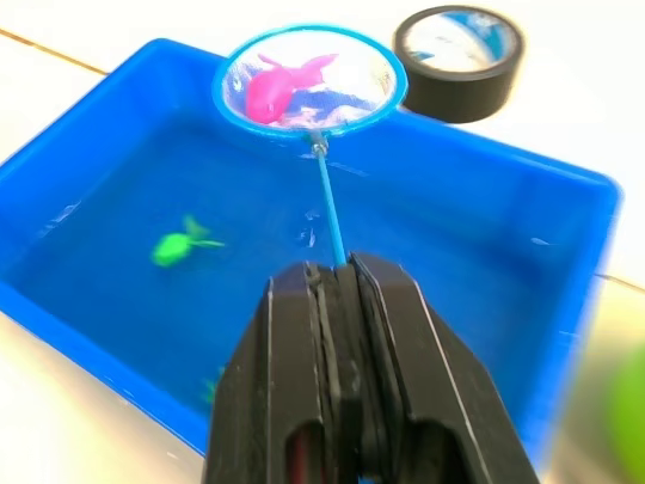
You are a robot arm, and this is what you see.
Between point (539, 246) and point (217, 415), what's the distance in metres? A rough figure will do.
Roughly 0.24 m
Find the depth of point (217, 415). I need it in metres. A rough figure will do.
Roughly 0.06 m
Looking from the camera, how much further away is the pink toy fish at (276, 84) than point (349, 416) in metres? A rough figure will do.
Roughly 0.14 m
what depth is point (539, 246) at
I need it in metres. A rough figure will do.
Roughly 0.25 m
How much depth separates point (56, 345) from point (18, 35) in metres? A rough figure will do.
Roughly 0.27 m
